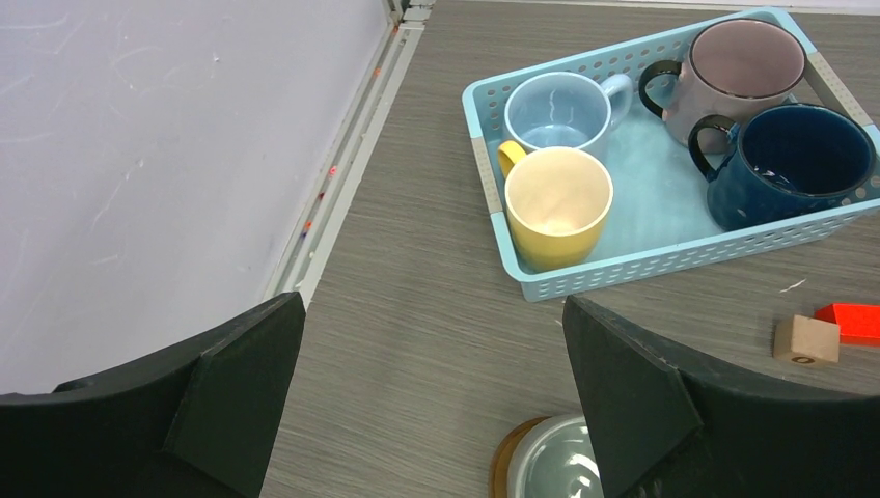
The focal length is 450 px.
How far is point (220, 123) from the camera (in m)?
0.416
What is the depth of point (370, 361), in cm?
42.1
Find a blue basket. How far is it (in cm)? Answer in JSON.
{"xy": [642, 239], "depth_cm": 41.6}
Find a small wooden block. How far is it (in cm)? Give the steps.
Location: (807, 336)
Edges: (804, 364), (809, 318)
Apparent size = √((809 − 804)² + (364 − 318)²) = 46 px
Real size ≈ 3.6 cm
Depth = focal length × real size ÷ apparent size = 450 × 3.6 ÷ 46 = 35.2 cm
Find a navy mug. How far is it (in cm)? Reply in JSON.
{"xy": [801, 155], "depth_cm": 37.5}
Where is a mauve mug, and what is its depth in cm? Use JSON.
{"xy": [741, 70], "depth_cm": 37.7}
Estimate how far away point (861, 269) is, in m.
0.374
